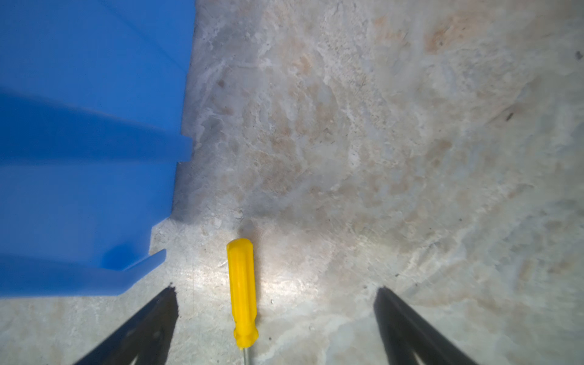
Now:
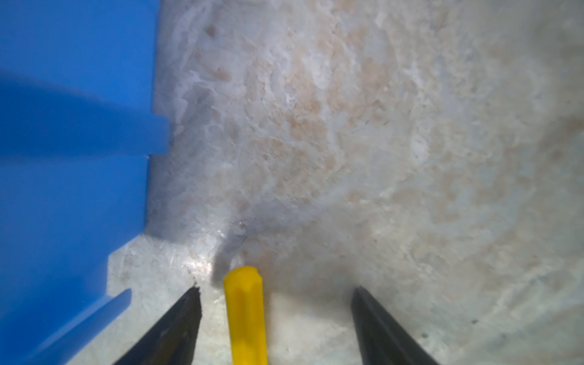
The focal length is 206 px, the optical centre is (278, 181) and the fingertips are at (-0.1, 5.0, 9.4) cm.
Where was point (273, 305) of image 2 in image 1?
[261, 268]
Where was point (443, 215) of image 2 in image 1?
[371, 202]
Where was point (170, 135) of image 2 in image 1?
[192, 149]
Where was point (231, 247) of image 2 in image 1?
[232, 226]
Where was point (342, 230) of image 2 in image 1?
[307, 213]
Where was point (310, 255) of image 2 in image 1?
[286, 230]
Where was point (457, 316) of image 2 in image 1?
[385, 271]
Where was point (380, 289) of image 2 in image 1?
[333, 253]
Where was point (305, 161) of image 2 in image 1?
[282, 166]
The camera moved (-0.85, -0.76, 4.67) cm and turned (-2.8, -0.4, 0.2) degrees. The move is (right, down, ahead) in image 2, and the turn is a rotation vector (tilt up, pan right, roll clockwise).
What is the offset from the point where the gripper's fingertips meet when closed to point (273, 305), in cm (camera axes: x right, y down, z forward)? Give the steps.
Match in image 1: (261, 268)
Lens distortion: small
Corrected for the turn = (261, 268) rotated by (2.8, 0.4, -0.2) degrees = (263, 256)
Parallax in y = 256 − 305 = -49 px
Pixels from centre = 256 − 181 = 75 px
Depth = (focal length × move down − pixels from centre × move ahead) ÷ parallax = (206 × (-0.76) − 75 × 4.67) ÷ (-49) = (-156.56 − 350.25) ÷ (-49) = -506.81 ÷ (-49) = 10.3 cm
Right of the camera ≈ -0.2 cm
Down from the camera ≈ 5.8 cm
From the fingertips = (right, down, depth) − fingertips = (-0.2, 5.8, 10.3) − (-0.1, 5.0, 9.4) = (-0.1, 0.8, 0.9) cm
Between the fingers? maybe
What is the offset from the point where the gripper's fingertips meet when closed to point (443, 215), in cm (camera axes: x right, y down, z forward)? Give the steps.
Match in image 1: (371, 202)
Lens distortion: small
Corrected for the turn = (371, 202) rotated by (2.8, 0.4, -0.2) degrees = (372, 192)
Parallax in x = 372 − 443 = -71 px
Pixels from centre = 372 − 278 = 94 px
Depth = (focal length × move right − pixels from centre × move ahead) ÷ parallax = (206 × (-0.85) − 94 × 4.67) ÷ (-71) = (-175.1 − 438.98) ÷ (-71) = -614.08 ÷ (-71) = 8.6 cm
Right of the camera = (x − centre x) × depth ÷ focal length = (443 − 278) × 8.6 ÷ 206 = 6.9 cm
Down from the camera = (y − centre y) × depth ÷ focal length = (215 − 181) × 8.6 ÷ 206 = 1.4 cm
From the fingertips = (right, down, depth) − fingertips = (6.9, 1.4, 8.6) − (-0.1, 5.0, 9.4) = (7.0, -3.6, -0.8) cm
Between the fingers? no
